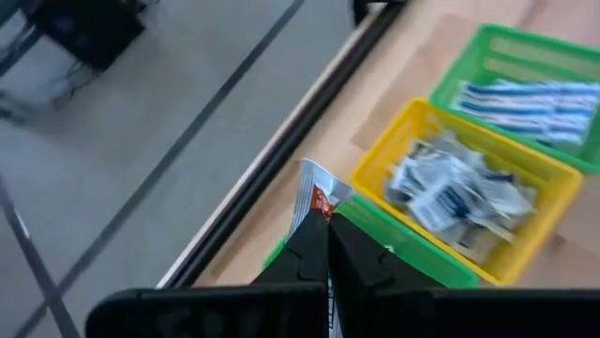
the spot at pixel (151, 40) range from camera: 2.20 metres
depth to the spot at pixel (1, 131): 2.37 metres
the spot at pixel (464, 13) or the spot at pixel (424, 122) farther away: The spot at pixel (464, 13)
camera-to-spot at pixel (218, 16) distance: 2.05 metres
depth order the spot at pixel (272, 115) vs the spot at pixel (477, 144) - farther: The spot at pixel (272, 115)
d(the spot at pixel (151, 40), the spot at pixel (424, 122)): 2.42 metres
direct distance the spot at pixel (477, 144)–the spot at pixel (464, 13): 0.21 metres
